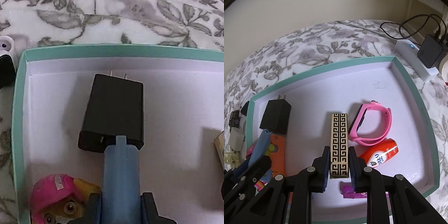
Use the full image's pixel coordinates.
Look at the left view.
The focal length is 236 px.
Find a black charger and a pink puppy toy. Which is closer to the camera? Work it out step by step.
Black charger: at (113, 113), depth ≈ 15.6 cm
Pink puppy toy: at (58, 203), depth ≈ 12.4 cm
Compare the depths: 12.4 < 15.6
Answer: pink puppy toy
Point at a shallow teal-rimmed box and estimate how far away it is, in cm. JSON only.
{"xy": [16, 122], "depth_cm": 14.4}
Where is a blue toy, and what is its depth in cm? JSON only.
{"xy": [121, 180], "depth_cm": 11.8}
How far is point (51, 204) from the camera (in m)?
0.122
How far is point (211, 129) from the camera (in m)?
0.202
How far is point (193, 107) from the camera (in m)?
0.206
